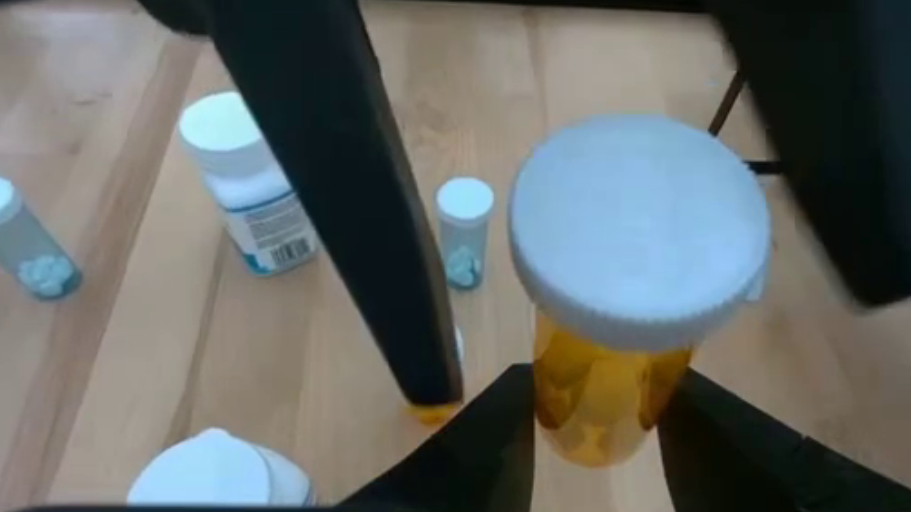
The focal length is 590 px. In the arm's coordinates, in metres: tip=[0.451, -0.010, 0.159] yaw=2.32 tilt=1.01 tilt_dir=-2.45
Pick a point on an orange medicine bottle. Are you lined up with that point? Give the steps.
Orange medicine bottle: pixel (610, 382)
Where the gripper would land, going straight down: (593, 384)
Error right in the image ≈ -0.003 m
Error up in the image ≈ -0.015 m
Image right, in the arm's axes = (cos(yaw), sin(yaw)) = (cos(2.32), sin(2.32)) = (-0.681, 0.732)
Image up, in the arm's axes = (-sin(yaw), cos(yaw)) = (-0.732, -0.681)
Move = error right × image right + error up × image up = -0.003 × (-0.681, 0.732) + (-0.015) × (-0.732, -0.681) = (0.013, 0.008) m
New position = tip + move = (0.451, -0.010) + (0.013, 0.008) = (0.464, -0.002) m
Length of the move = √(0.013² + 0.008²) = 0.015 m
Lined up (within 0.02 m)? 0.015 < 0.02, so yes
